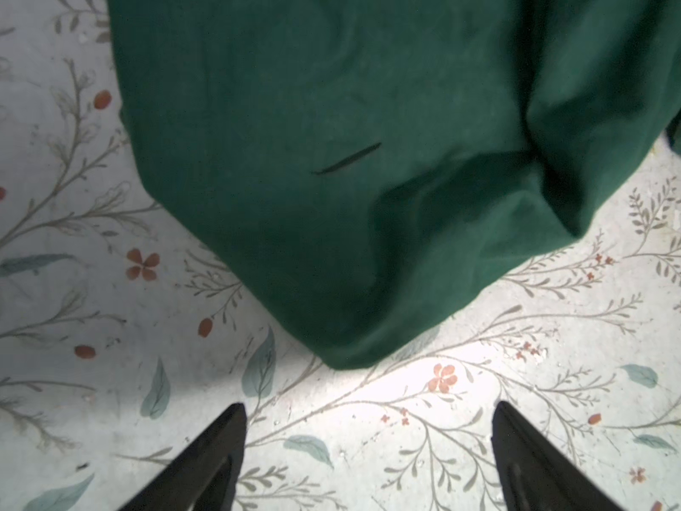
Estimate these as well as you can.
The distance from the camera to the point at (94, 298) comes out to 13 centimeters.
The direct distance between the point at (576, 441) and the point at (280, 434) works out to 16 centimeters.
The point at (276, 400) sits 14 centimeters from the camera.
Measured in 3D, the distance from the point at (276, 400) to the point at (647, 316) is 20 centimeters.
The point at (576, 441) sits 14 centimeters from the camera.
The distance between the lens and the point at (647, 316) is 14 centimeters.
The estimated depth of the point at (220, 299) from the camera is 13 centimeters.
